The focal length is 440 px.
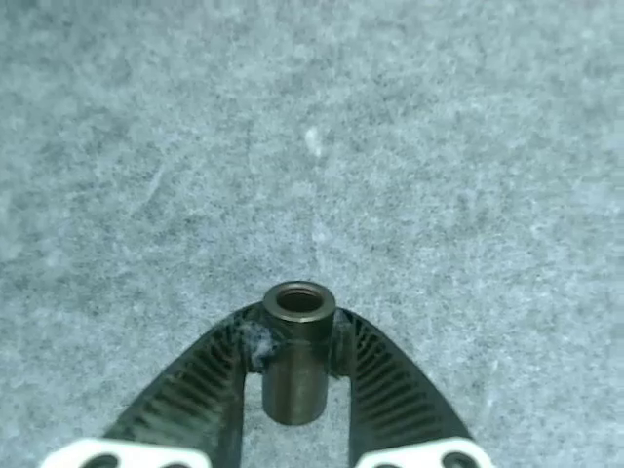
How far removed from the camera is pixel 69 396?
0.155 metres

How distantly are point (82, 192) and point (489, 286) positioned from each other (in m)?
0.139

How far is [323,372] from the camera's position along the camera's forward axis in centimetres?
11.2

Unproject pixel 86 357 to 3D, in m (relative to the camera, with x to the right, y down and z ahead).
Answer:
(-0.082, 0.043, 0.153)

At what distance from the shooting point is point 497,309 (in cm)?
14.5

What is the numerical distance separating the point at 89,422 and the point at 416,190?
0.457 ft

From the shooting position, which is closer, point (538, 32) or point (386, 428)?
point (386, 428)

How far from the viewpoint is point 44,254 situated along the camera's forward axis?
0.494 ft

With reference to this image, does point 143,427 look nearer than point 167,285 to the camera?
Yes

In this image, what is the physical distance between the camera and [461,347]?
14.7 centimetres

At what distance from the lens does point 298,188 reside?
0.145 metres

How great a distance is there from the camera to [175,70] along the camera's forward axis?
14.3 cm

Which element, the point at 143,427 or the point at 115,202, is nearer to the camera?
the point at 143,427

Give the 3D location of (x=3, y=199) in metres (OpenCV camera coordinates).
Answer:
(-0.109, -0.012, 0.150)

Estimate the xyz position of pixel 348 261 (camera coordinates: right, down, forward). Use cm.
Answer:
(0.8, 0.9, 14.6)

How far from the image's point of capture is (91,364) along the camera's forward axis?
0.153m

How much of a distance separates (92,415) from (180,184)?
0.287ft

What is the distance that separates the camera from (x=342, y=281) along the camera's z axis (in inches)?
5.79

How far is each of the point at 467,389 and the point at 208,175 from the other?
11.3 centimetres

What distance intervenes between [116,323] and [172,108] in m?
0.075

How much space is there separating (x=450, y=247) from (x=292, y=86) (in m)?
0.073
